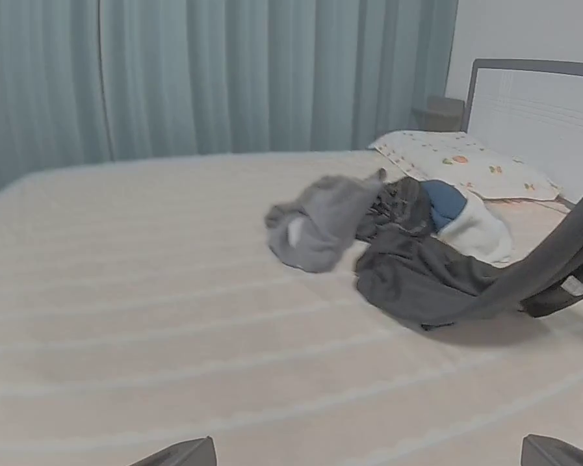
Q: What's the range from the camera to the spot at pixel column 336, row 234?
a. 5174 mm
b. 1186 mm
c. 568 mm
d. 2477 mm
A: c
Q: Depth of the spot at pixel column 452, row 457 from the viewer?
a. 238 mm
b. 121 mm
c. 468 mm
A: a
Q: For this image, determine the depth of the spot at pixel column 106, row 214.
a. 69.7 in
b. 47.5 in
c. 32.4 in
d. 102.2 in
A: c
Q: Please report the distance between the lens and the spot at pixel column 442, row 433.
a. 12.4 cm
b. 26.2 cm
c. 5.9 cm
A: b
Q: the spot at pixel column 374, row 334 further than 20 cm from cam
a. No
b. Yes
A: b
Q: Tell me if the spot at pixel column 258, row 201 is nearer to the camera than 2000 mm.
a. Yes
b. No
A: a
